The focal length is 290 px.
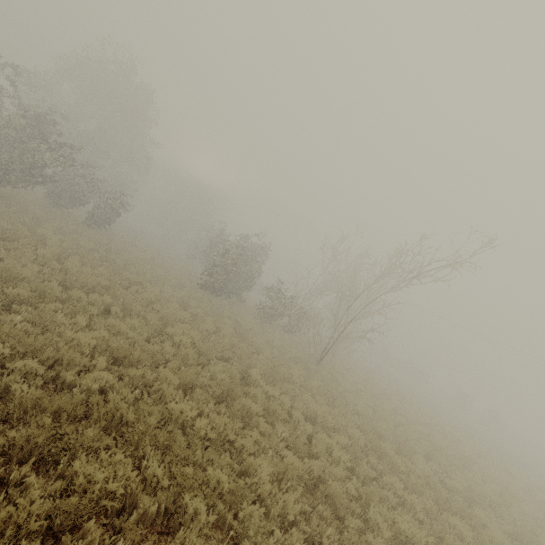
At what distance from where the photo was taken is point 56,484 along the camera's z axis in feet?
11.9

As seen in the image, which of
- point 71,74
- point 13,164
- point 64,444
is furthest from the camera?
point 71,74

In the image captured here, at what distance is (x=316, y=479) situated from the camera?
708 centimetres

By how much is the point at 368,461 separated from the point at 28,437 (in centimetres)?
932

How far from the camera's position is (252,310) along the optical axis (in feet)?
83.8

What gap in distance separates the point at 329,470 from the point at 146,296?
9.59 metres

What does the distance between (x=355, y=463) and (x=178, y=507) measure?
5.42m

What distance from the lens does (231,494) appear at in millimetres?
4956

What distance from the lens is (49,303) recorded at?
830 centimetres

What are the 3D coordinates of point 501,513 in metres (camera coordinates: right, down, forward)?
(8.22, 8.65, 10.34)

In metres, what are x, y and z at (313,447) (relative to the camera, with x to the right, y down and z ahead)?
(1.12, 4.76, 7.86)

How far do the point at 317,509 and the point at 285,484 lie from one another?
2.44 ft

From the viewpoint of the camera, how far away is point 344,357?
28588 mm

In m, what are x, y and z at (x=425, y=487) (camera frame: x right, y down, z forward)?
(4.83, 6.79, 9.13)

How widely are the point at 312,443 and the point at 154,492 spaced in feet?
17.4

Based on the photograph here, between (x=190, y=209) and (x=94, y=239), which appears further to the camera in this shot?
(x=190, y=209)

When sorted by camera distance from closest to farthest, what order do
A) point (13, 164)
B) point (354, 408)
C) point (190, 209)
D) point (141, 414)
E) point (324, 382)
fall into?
1. point (141, 414)
2. point (354, 408)
3. point (324, 382)
4. point (13, 164)
5. point (190, 209)

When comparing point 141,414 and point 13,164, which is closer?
point 141,414

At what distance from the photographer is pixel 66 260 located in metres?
11.9

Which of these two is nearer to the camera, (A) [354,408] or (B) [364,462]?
(B) [364,462]

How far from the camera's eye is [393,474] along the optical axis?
30.9ft

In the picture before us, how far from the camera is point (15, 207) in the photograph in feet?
56.8

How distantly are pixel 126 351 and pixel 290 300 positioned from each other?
17.7 m
